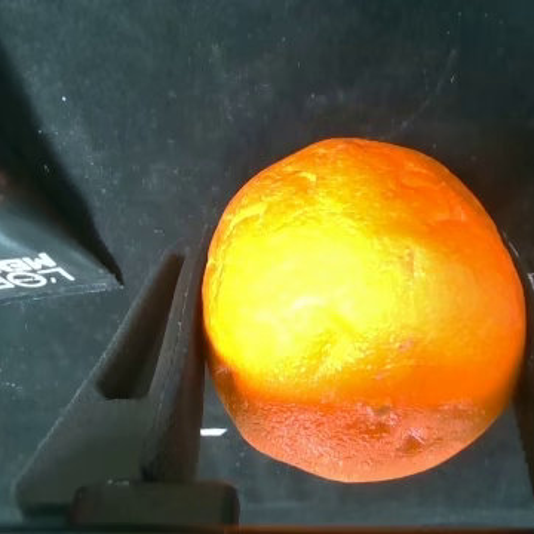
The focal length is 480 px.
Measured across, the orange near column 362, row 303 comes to 6.2 cm.
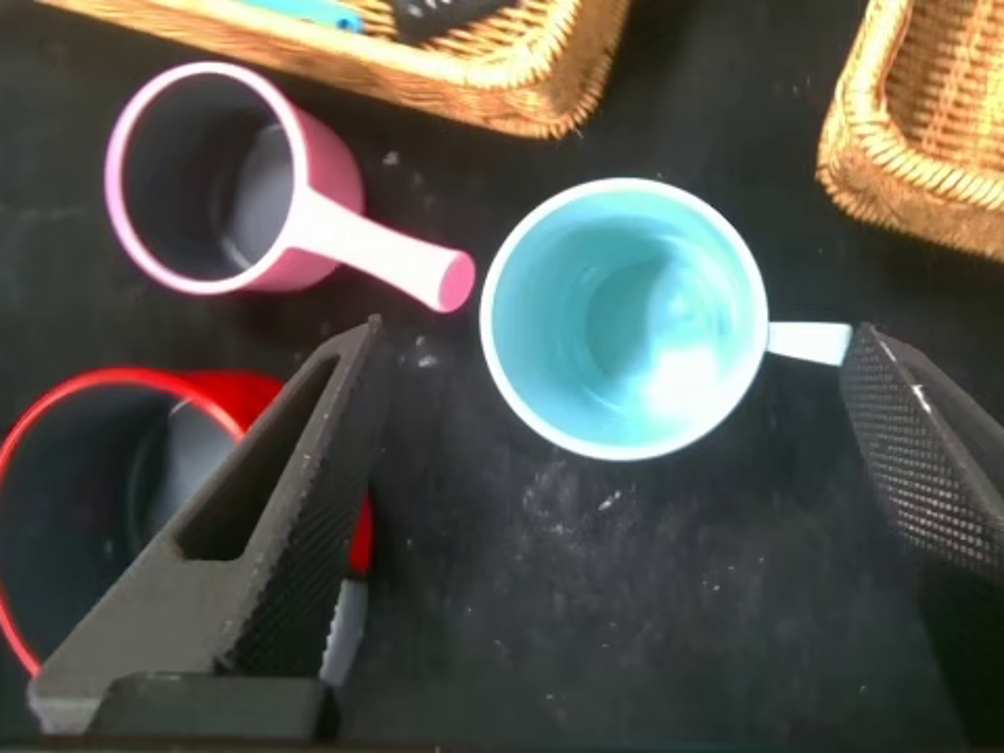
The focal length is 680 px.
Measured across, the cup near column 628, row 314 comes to 7.9 cm.
